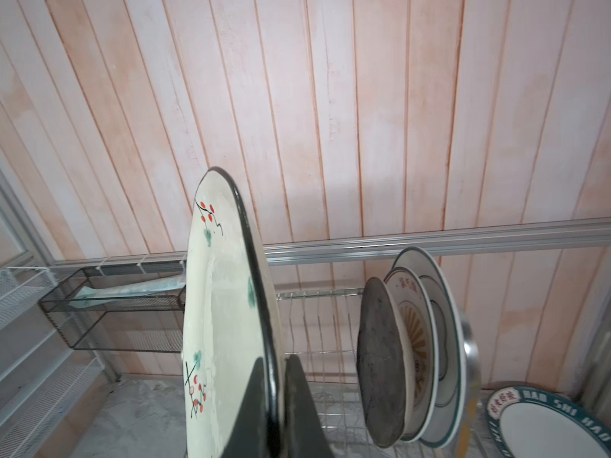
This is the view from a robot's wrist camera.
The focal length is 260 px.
I want to know how far pixel (166, 416) is from the camera.

64.0 cm

Depth estimate for pixel (445, 105), please.

42.5 cm

Pixel (188, 415) is how far from the camera?

19.3 cm

What's the distance between pixel (166, 416) and pixel (188, 415)?

61.7 cm

Depth estimate for pixel (197, 55), please.

41.2 cm

Would you say pixel (99, 263) sits under 110 cm away from the camera? Return a boolean.

True

